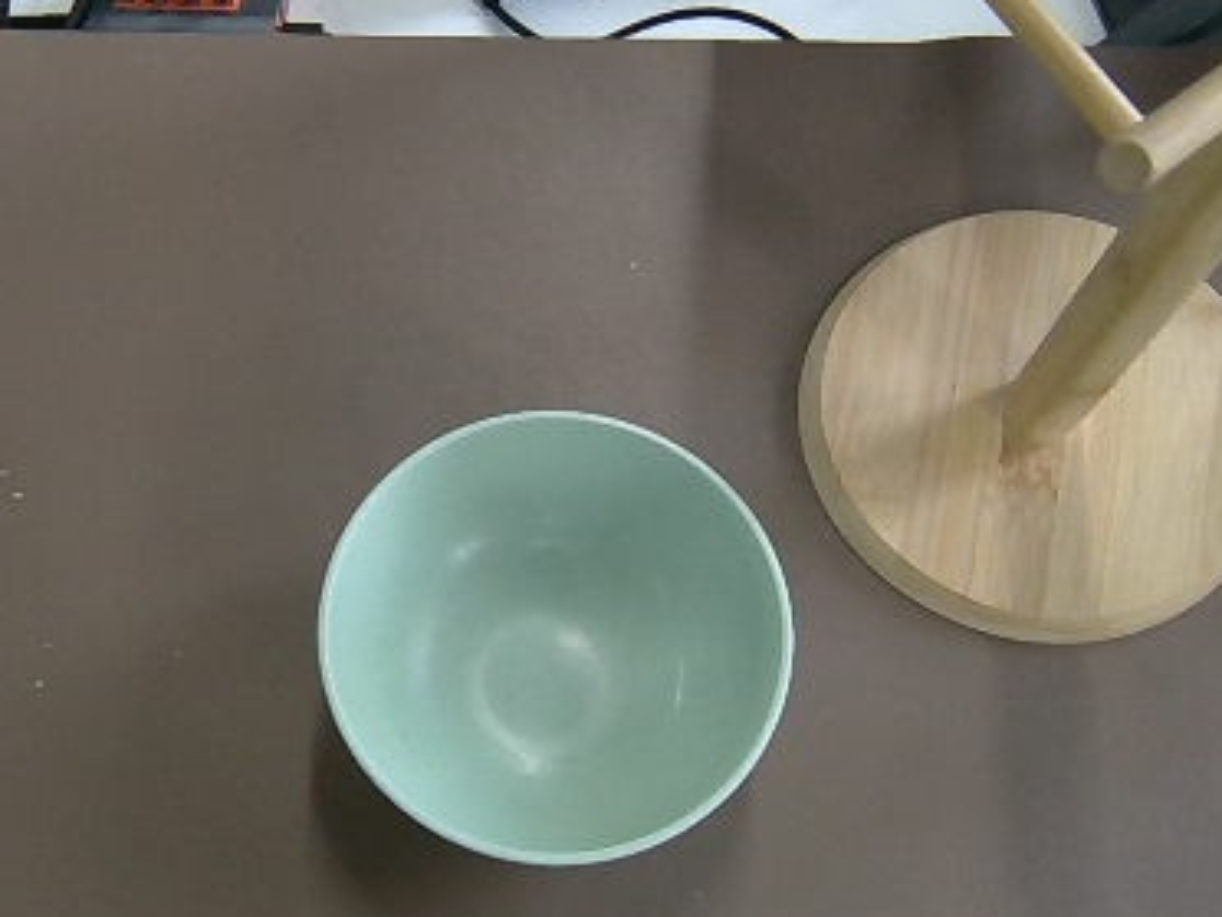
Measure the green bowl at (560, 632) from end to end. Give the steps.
Physical size ≈ 13.3 cm
Endpoints: (320, 637), (790, 637)
Apparent size = 790 − 320 = 470 px
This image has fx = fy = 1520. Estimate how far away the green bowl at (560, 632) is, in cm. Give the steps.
Distance = focal length × physical size ÷ apparent size = 1520 × 13.3 ÷ 470 = 43.0 cm
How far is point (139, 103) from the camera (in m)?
0.569
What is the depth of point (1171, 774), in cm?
46.0
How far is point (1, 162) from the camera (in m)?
0.565
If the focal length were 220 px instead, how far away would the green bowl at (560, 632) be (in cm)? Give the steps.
Distance = focal length × physical size ÷ apparent size = 220 × 13.3 ÷ 470 = 6.2 cm
